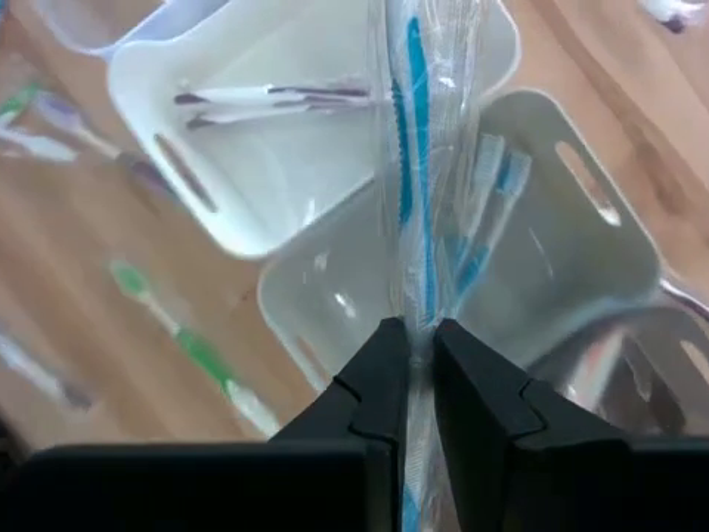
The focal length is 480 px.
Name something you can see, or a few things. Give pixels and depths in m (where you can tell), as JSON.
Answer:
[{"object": "blue handle", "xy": [415, 89], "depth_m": 0.101}, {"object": "wrapped blue toothbrush", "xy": [415, 302]}]

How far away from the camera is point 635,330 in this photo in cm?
32.7

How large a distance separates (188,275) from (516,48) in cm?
25.7

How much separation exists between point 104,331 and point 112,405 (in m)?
0.054

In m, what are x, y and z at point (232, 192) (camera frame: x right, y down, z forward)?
(-0.082, -0.050, 0.335)

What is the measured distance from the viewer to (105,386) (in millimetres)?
360

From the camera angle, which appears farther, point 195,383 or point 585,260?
point 195,383

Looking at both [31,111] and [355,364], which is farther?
[31,111]

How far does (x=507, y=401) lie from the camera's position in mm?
68

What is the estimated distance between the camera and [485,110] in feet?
0.841

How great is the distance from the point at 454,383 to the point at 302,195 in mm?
264

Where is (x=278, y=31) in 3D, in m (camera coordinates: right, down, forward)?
(-0.049, -0.151, 0.313)

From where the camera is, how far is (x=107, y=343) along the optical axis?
35.8cm

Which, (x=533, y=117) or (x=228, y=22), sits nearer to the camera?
(x=533, y=117)

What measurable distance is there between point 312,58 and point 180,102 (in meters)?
0.089

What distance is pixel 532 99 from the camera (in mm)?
250

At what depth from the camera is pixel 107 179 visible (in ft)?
1.144

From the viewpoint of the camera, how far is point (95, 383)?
14.18 inches
